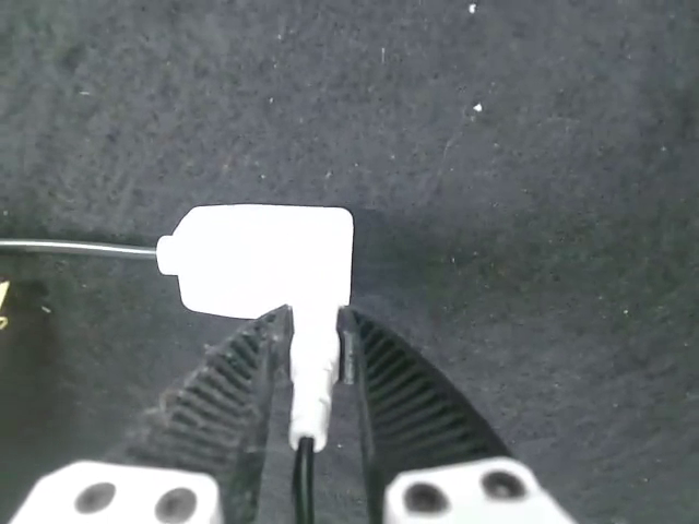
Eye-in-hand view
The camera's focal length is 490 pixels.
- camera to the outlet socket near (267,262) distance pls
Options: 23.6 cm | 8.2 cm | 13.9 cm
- 13.9 cm
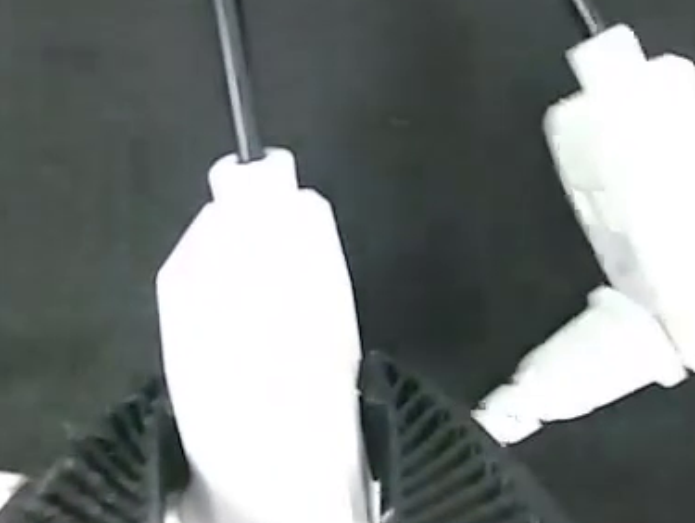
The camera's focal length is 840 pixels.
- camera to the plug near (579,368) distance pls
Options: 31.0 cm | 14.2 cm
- 14.2 cm
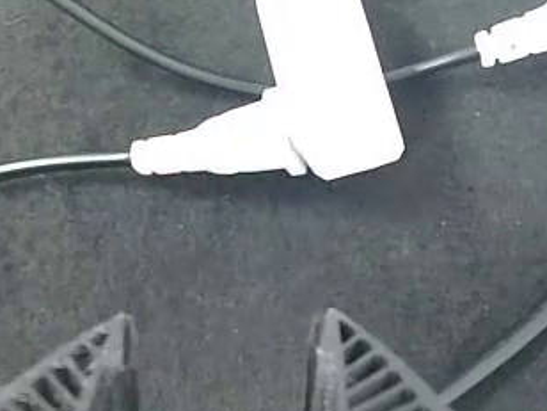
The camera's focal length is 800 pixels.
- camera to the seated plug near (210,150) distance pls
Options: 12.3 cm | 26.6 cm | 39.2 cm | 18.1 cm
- 18.1 cm
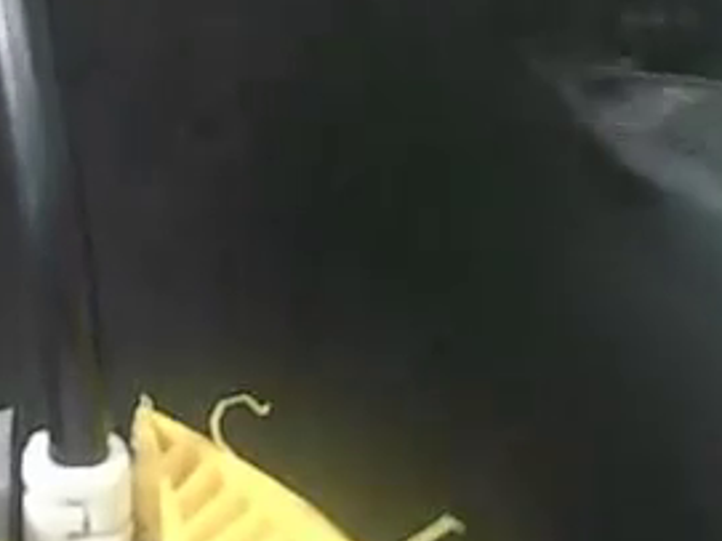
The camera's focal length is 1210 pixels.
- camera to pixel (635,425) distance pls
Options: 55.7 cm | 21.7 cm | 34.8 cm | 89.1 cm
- 21.7 cm
